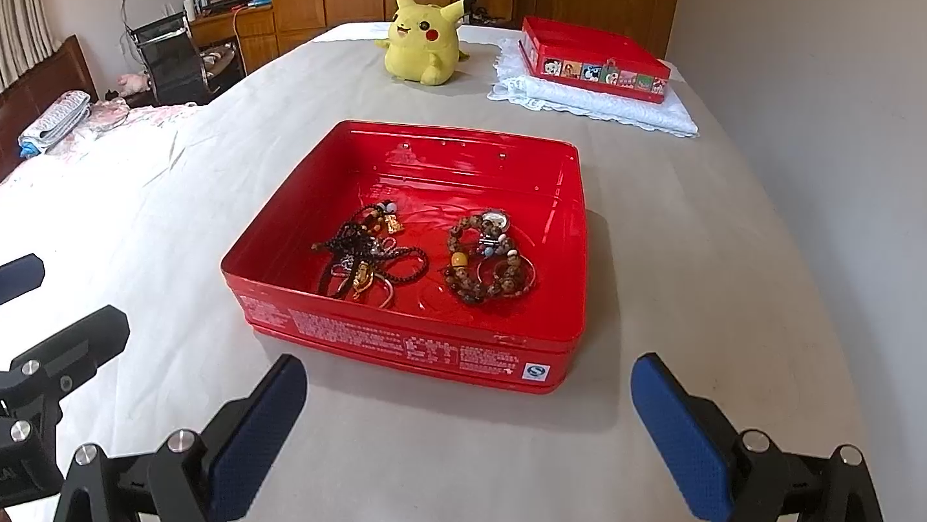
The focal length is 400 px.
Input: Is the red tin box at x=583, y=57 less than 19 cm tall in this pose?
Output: yes
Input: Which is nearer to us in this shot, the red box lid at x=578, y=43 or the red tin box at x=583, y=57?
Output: That would be the red tin box.
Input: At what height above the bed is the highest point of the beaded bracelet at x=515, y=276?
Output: It reaches 2.5 cm.
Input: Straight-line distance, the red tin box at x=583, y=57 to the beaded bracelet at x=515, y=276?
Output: I'd say 44.7 cm.
